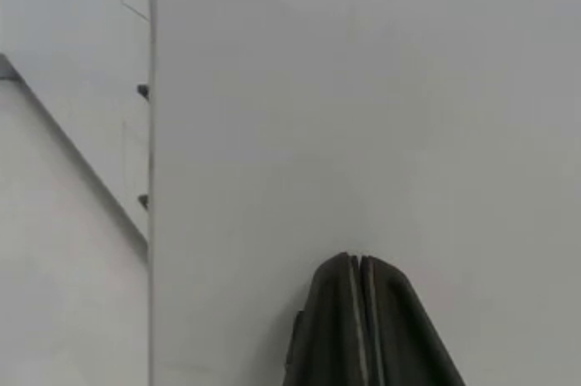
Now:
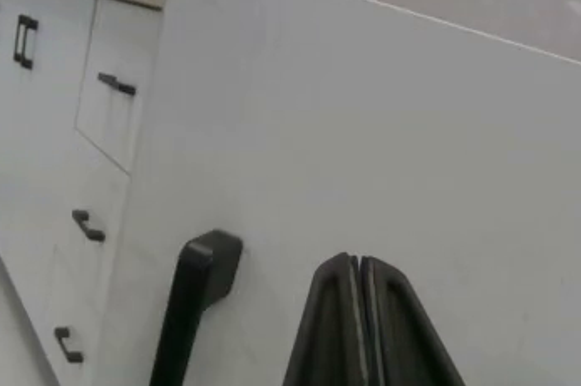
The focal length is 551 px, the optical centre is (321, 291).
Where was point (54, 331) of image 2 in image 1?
[137, 199]
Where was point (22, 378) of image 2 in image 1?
[113, 244]
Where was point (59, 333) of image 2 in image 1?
[142, 200]
